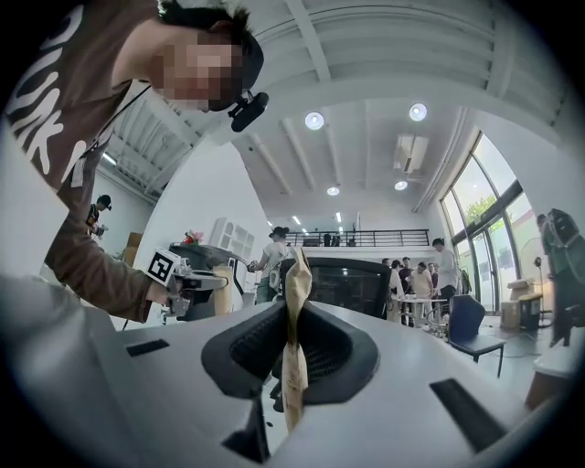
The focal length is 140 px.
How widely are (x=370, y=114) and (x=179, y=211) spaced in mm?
5316

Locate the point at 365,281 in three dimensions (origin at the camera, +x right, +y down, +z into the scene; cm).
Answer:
(29.2, 19.5, 51.3)

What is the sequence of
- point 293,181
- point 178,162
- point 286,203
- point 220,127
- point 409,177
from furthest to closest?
point 286,203 > point 293,181 > point 409,177 > point 178,162 > point 220,127

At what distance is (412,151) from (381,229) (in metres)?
3.46

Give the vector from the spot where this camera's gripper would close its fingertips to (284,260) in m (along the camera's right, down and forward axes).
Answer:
(-0.034, 0.075, 0.527)

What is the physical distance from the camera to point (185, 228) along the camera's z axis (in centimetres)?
134.3

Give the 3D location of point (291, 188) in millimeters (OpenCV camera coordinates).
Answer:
(-141, -2530, 7633)

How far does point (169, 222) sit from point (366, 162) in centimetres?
642.8

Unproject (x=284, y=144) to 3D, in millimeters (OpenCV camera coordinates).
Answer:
(-366, -3656, 5148)

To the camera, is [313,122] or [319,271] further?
[313,122]

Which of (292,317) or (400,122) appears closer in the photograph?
(292,317)

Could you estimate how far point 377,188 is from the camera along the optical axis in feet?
19.73

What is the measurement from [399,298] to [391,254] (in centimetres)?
357.8

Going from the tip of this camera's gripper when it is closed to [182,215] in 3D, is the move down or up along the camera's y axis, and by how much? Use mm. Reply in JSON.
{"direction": "up", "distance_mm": 250}

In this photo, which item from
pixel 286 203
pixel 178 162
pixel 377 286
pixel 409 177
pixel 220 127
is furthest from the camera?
pixel 286 203

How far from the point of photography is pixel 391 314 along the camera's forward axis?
2.11 metres

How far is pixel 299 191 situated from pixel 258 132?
3891mm

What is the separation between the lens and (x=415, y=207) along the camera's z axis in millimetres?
5038

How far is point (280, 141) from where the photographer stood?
4997mm

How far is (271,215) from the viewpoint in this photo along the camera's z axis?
7.97m

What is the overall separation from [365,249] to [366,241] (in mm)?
495

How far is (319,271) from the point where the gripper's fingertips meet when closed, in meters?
0.49

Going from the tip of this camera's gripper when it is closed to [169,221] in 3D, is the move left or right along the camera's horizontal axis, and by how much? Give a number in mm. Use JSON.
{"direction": "left", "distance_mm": 1195}

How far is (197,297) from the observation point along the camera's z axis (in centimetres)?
31.5

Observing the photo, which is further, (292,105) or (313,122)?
(313,122)

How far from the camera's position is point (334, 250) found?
6116 mm

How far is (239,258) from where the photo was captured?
134.8 cm
